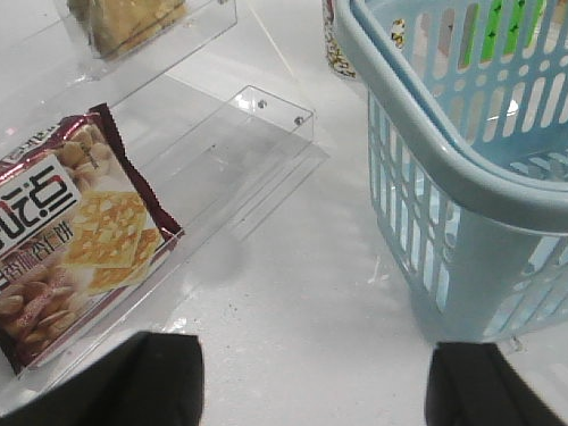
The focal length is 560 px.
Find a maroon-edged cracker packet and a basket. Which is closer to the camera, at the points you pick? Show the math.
Maroon-edged cracker packet: pixel (63, 227), depth ~ 35.6 cm
Basket: pixel (525, 124), depth ~ 50.0 cm
Compare the depths: 35.6 < 50.0
Answer: maroon-edged cracker packet
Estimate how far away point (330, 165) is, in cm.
51.8
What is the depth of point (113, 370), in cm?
9.3
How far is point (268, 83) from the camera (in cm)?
60.1
